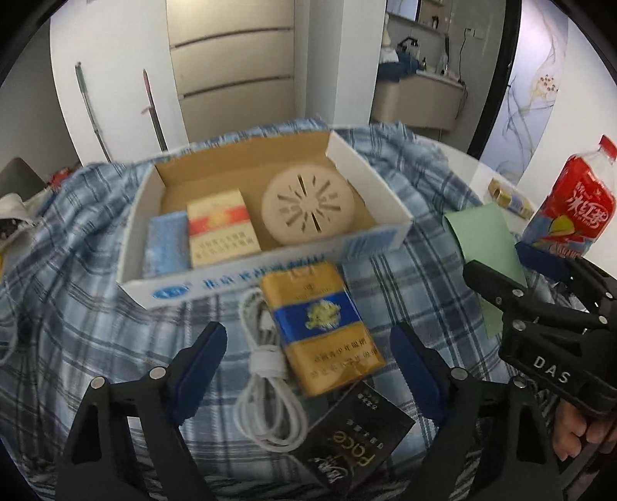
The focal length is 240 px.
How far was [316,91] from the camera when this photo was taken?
1.21m

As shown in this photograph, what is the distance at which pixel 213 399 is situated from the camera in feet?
0.43

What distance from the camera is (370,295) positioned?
0.18 meters

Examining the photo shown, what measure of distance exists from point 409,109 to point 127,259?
5.258 ft

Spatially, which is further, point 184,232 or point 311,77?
point 311,77

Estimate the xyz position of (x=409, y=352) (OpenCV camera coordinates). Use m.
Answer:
(0.038, 0.035, 0.080)

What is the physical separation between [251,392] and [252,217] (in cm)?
16.2

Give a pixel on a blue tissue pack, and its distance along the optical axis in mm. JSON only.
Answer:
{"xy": [167, 246], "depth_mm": 169}

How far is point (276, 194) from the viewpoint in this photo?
0.652 ft

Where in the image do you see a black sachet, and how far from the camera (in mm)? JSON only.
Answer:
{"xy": [358, 435], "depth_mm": 103}

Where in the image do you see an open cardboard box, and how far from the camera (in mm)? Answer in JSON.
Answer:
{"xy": [269, 265], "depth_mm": 166}

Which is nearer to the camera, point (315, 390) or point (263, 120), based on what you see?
point (315, 390)

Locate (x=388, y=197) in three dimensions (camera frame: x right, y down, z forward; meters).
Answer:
(0.075, -0.058, 0.207)

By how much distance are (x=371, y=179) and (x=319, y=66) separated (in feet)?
4.41

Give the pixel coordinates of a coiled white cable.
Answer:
[266, 385]

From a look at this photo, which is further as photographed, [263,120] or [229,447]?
[263,120]

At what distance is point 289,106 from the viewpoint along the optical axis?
0.93 metres

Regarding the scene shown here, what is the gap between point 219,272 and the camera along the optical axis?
154mm

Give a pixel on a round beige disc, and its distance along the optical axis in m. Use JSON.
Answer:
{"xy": [306, 208], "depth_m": 0.200}

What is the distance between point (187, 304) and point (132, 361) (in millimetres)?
67

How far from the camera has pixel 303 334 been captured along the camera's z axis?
13.6 cm

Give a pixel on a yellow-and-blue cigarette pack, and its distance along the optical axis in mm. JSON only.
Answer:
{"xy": [322, 328], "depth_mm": 140}

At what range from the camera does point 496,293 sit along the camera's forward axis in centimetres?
10.4
